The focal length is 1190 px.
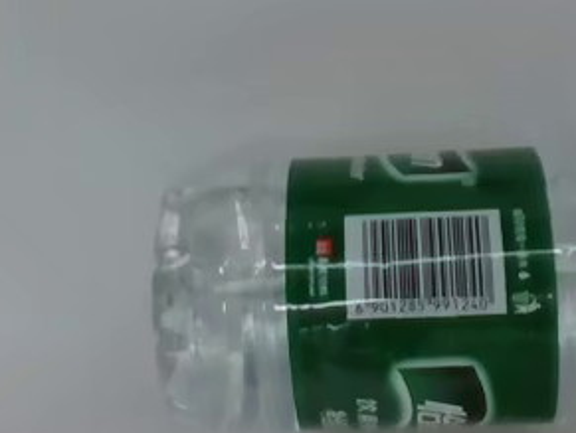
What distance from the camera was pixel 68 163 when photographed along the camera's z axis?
12.87 inches

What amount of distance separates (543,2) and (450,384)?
5.64 inches

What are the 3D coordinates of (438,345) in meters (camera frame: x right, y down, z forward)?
(0.029, 0.025, 0.232)

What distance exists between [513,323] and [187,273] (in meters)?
0.065

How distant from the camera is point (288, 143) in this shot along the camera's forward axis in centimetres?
32.2

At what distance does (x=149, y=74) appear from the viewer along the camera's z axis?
0.338 metres

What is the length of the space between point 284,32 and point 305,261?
0.121 metres

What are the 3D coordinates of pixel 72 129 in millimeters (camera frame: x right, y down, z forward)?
(-59, -24, 332)

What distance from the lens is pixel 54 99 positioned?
337mm

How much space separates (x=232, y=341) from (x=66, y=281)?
3.40 inches

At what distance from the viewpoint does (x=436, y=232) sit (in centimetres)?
23.5

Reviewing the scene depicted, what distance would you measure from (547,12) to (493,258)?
0.412ft

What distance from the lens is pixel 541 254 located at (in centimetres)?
23.4

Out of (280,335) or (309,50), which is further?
(309,50)

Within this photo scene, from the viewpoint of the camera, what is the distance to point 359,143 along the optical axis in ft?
1.049

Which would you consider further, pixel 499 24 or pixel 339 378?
pixel 499 24

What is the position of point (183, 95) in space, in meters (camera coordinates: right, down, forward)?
(-0.029, -0.034, 0.333)

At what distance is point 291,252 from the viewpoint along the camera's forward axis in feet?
0.780

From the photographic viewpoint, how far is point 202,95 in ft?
1.091

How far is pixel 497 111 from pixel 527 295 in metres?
0.100

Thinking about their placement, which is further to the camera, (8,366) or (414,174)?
(8,366)
